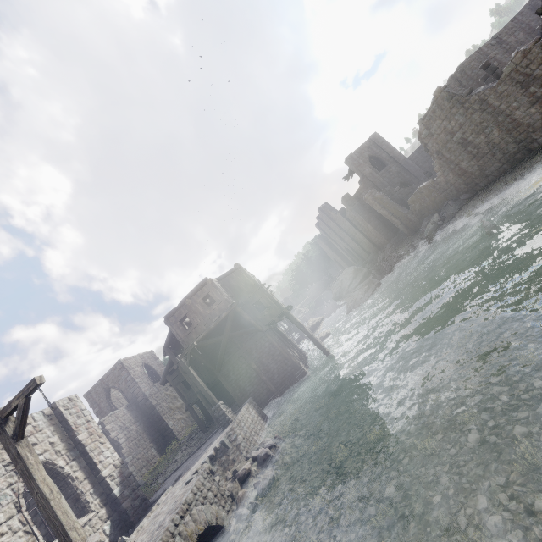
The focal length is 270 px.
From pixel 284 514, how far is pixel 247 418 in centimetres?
767

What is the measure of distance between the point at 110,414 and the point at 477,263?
3128cm

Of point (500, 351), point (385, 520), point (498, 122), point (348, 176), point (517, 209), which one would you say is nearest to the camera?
point (385, 520)

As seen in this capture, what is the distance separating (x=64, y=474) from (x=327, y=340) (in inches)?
807

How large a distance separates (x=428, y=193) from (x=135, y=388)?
35.8 meters

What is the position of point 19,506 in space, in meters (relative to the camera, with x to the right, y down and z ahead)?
(-8.93, 8.36, 9.60)

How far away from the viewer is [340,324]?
28531 millimetres

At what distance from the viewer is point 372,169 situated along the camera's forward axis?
38812mm

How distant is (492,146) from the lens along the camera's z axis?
59.4 ft

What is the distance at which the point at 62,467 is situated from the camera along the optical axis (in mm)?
11523

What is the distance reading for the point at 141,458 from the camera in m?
24.8

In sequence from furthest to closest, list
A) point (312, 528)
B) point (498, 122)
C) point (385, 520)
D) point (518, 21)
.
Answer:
point (518, 21) > point (498, 122) > point (312, 528) > point (385, 520)

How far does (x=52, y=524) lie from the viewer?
577 centimetres

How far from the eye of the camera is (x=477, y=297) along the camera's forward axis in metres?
9.66

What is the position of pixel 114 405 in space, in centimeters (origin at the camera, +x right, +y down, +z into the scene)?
(-1722, 1480, 2988)

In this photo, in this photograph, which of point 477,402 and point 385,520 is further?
point 477,402

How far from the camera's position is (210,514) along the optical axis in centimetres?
799

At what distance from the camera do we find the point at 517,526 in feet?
10.9

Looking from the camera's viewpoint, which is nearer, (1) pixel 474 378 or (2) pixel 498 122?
(1) pixel 474 378

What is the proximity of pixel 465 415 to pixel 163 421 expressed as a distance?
100ft

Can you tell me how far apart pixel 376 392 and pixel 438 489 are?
16.0 feet

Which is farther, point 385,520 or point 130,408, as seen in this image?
point 130,408

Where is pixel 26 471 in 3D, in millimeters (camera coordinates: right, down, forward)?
(-5416, 4440, 6008)
